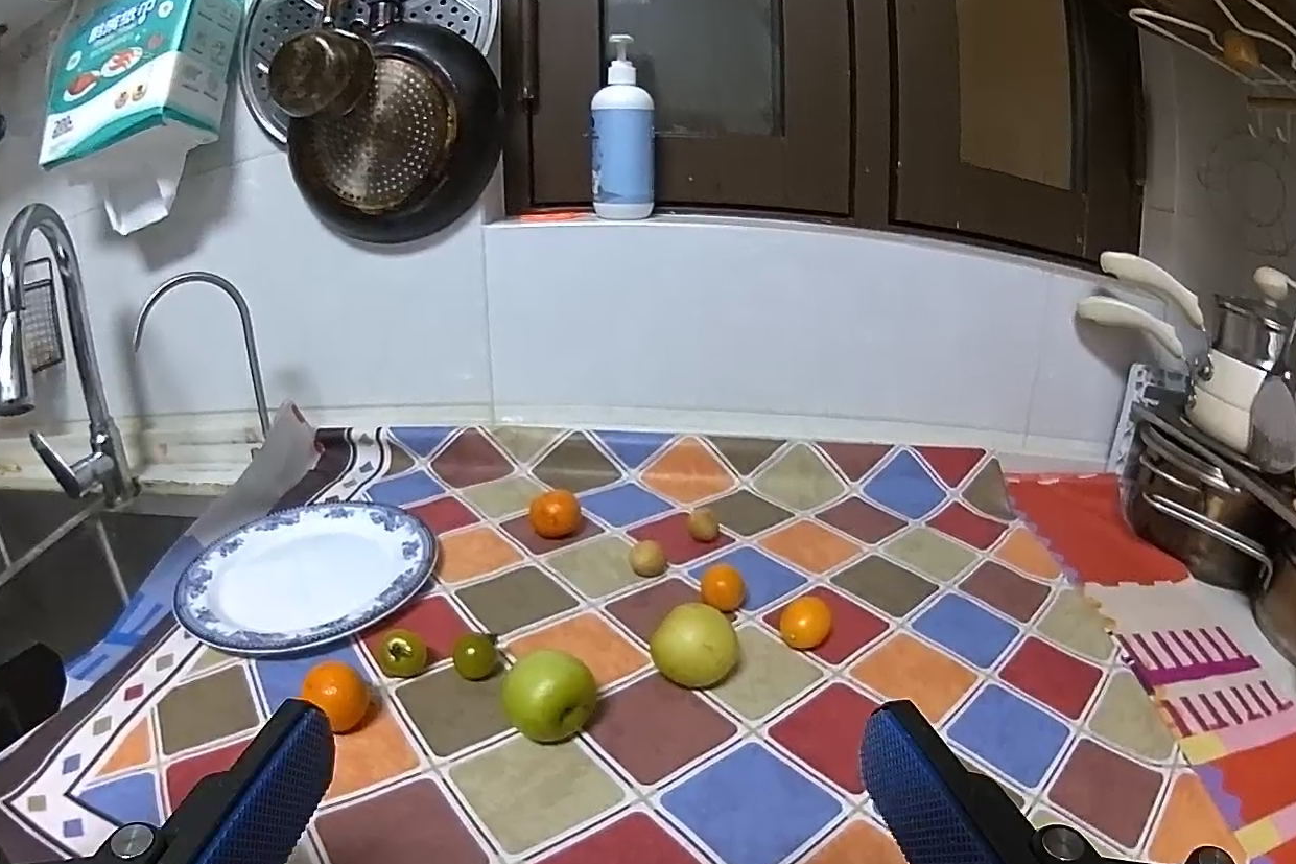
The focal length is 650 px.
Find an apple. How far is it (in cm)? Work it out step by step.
Pixel: (547, 695)
Endpoints: (515, 662), (583, 729)
Apparent size = √((583 − 515)² + (729 − 662)²) = 95 px
Actual size ≈ 5.0 cm
Depth = focal length × actual size / apparent size = 650 × 5.0 / 95 = 34.2 cm
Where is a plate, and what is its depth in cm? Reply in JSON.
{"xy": [218, 619], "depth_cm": 41.0}
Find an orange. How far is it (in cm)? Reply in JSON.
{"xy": [336, 695], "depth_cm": 32.2}
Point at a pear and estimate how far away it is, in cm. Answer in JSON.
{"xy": [694, 644], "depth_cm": 35.4}
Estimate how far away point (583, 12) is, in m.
0.518
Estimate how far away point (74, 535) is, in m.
0.583
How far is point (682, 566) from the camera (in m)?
0.491
